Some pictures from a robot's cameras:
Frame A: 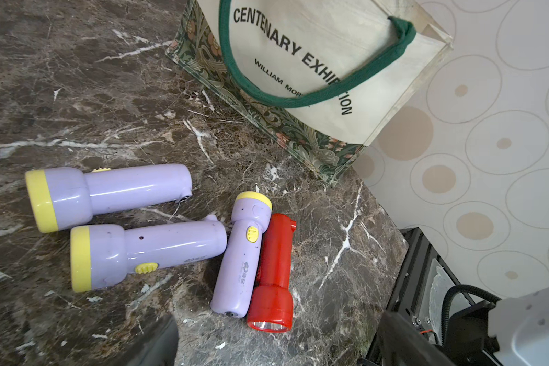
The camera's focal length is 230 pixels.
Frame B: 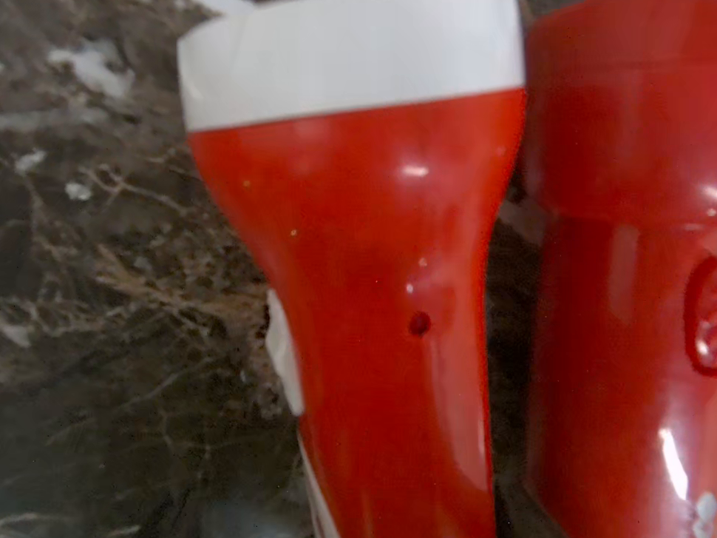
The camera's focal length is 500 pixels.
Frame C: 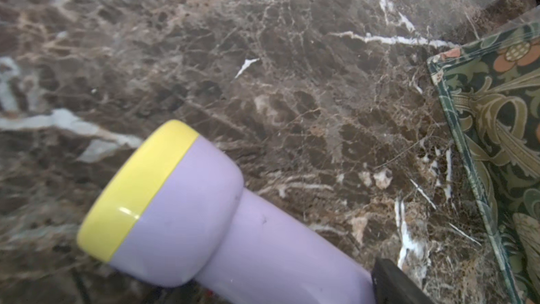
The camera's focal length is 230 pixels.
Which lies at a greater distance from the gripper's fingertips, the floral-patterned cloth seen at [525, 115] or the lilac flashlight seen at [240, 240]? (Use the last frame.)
the floral-patterned cloth
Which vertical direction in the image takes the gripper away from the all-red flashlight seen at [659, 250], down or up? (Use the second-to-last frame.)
down
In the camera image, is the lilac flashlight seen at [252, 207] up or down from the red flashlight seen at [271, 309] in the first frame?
up
